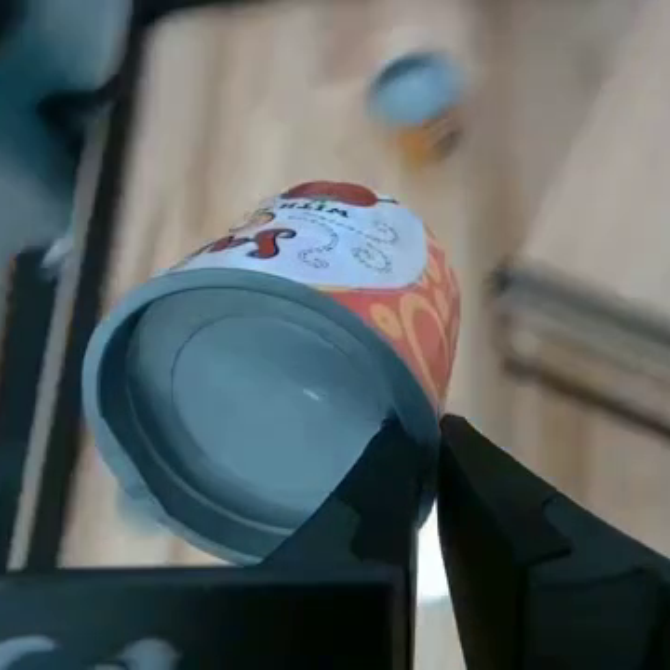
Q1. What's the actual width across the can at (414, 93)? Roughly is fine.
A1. About 6 centimetres, judging by the image.

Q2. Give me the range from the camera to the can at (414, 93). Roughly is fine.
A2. The can at (414, 93) sits about 44 centimetres away.

